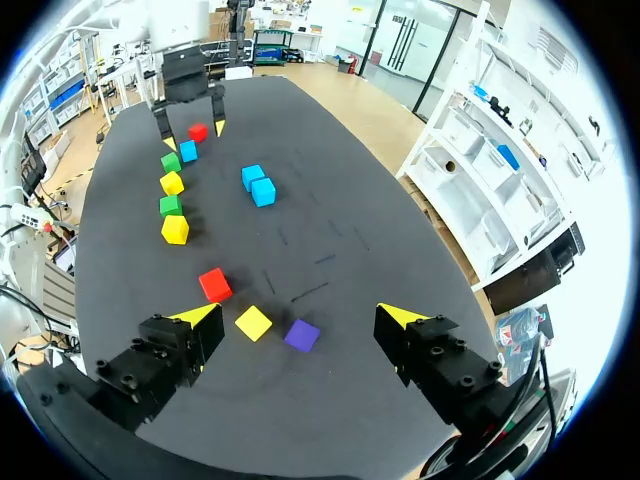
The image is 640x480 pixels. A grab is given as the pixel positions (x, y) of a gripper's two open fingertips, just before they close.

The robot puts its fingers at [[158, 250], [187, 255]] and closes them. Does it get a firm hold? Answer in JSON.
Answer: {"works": false, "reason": "misses"}

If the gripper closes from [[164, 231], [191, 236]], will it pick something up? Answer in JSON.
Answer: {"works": true}

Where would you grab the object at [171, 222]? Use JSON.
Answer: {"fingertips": [[163, 253], [194, 217]]}

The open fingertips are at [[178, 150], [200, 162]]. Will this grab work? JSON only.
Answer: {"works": true}

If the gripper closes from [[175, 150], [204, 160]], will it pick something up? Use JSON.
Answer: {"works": true}

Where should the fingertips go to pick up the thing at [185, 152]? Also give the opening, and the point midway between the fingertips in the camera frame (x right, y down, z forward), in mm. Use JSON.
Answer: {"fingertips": [[179, 158], [199, 151]], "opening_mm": 43, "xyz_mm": [-237, -159, 358]}

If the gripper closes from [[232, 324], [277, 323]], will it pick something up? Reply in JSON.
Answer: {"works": true}

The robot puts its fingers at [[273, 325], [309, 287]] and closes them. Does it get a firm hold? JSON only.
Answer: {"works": false, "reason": "finger_hits_object"}

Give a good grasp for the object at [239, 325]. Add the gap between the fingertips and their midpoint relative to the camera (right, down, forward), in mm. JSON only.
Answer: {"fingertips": [[239, 310], [270, 340]], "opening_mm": 53, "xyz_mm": [-63, 110, 231]}

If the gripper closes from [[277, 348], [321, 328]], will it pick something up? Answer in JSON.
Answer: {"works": true}

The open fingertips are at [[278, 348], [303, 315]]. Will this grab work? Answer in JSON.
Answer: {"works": true}

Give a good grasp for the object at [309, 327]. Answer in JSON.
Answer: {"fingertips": [[280, 325], [317, 347]]}

